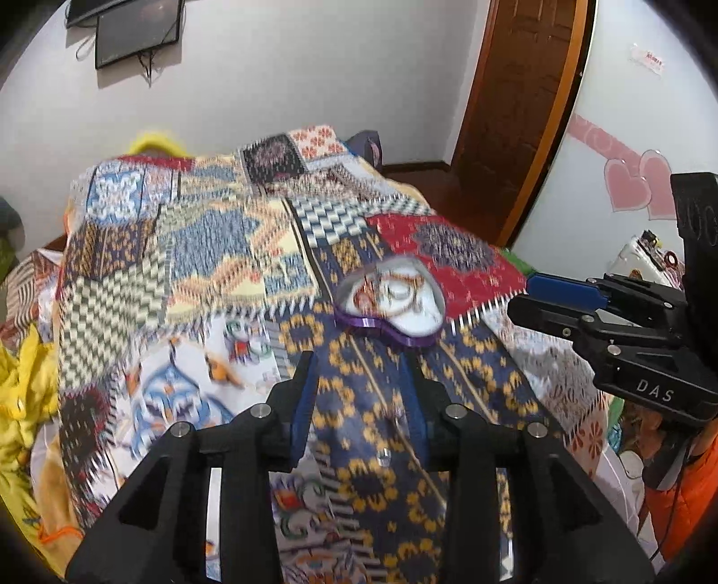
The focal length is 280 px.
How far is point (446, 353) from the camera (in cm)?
23.1
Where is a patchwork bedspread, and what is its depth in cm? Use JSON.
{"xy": [203, 272], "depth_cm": 27.1}
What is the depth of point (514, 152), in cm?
146.3
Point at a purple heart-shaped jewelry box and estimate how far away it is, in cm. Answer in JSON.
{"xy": [395, 298], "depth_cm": 25.3}
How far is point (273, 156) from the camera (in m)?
0.628
